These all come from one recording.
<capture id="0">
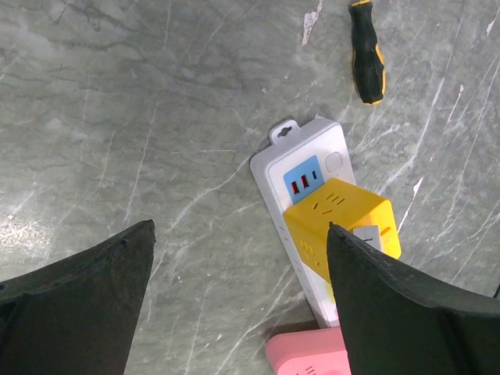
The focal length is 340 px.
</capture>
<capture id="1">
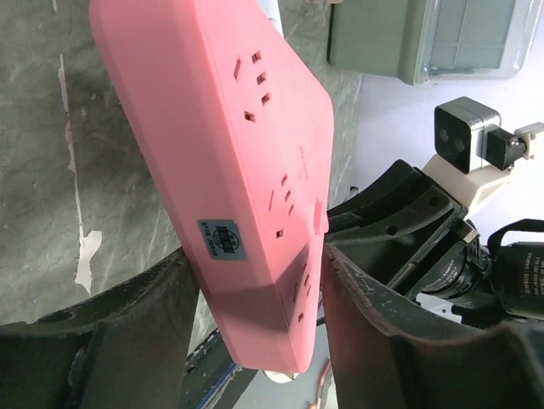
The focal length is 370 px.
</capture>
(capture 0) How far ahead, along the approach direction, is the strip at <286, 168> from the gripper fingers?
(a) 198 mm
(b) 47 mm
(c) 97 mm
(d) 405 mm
(c)
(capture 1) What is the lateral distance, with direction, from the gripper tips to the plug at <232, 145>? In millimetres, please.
Left by 5 mm.
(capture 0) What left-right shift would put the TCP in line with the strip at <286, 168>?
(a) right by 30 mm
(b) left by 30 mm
(a)
